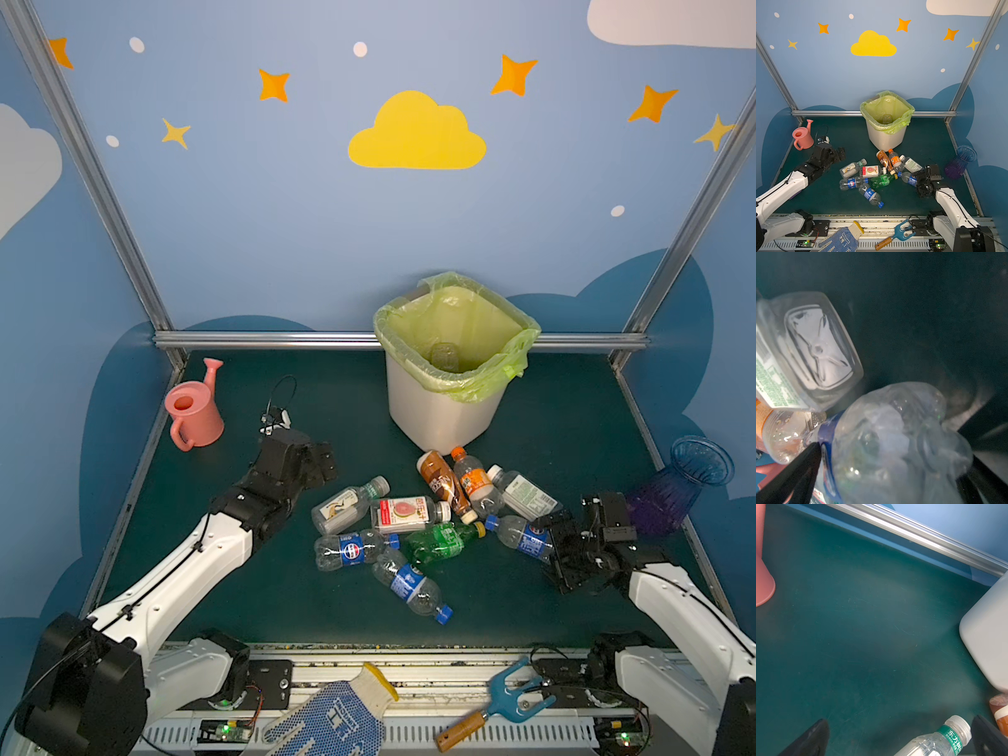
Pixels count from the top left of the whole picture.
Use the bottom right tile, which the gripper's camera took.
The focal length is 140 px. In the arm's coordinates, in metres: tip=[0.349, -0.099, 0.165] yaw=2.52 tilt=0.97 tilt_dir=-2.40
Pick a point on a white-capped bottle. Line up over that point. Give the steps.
White-capped bottle: at (951, 735)
Going straight down, the gripper lands at: (870, 717)
Offset right in the picture ≈ 0.115 m
Offset up in the picture ≈ -0.023 m
Picture right, in the arm's axes = (cos(yaw), sin(yaw)) = (cos(2.52), sin(2.52)) = (-0.813, 0.582)
Picture up, in the arm's axes = (-sin(yaw), cos(yaw)) = (-0.582, -0.813)
Move = offset right × picture right + offset up × picture up = 0.115 × (-0.813, 0.582) + (-0.023) × (-0.582, -0.813) = (-0.080, 0.086) m
Goal = tip + move = (0.349, -0.099) + (-0.080, 0.086) = (0.269, -0.013) m
Distance to move = √((-0.080)² + 0.086²) = 0.117 m
Lined up already (within 0.02 m)? 0.117 ≥ 0.02, so no
